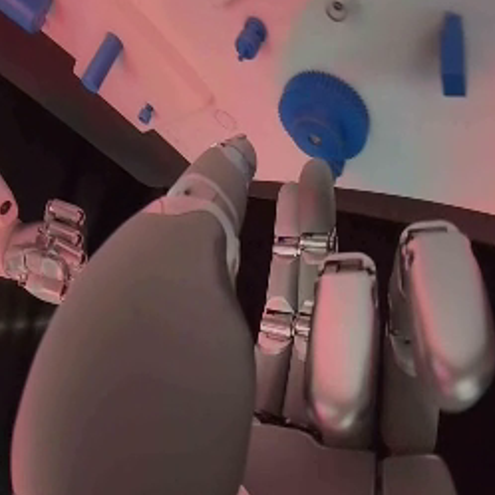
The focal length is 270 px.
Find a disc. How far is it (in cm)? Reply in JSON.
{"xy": [323, 116], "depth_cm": 15.6}
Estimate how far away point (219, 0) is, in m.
0.123
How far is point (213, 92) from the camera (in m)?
0.221
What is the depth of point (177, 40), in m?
0.177
